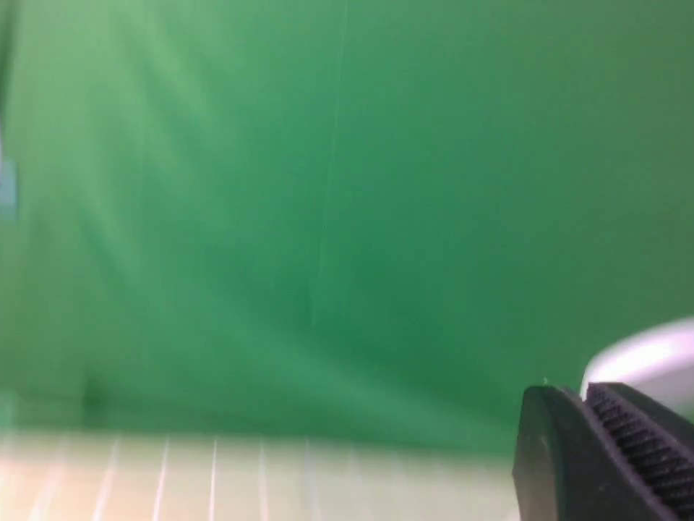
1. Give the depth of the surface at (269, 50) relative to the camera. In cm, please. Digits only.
60.4
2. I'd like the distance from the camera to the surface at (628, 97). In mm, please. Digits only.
639
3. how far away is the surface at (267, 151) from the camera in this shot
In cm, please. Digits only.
62.3
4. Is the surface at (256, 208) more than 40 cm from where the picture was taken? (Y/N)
Y
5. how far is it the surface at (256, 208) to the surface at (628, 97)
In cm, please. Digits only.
37.3
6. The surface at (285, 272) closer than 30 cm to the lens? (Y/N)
N
